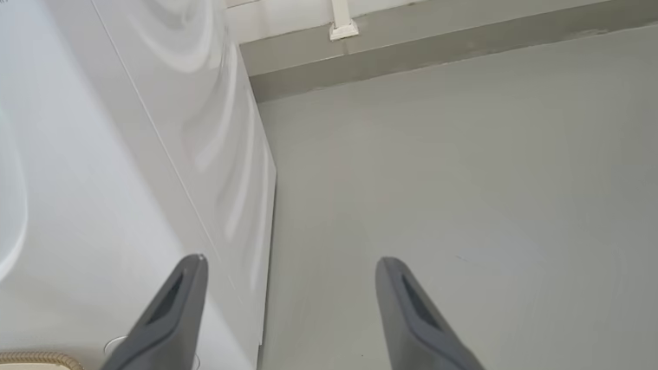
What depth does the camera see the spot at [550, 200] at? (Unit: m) About 0.650m.
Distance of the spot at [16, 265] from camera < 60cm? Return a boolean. True
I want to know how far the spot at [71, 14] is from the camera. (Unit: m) About 0.251m.
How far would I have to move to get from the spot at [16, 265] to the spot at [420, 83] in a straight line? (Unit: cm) About 85.3cm.
